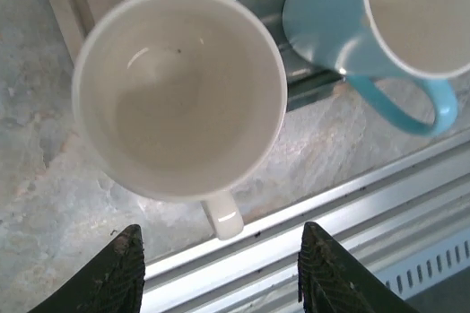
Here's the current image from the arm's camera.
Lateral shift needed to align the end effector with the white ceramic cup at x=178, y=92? 1.1in to the left.
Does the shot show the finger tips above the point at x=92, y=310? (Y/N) Y.
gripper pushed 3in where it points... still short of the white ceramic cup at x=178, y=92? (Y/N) Y.
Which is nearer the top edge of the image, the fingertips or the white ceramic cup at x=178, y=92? The white ceramic cup at x=178, y=92.
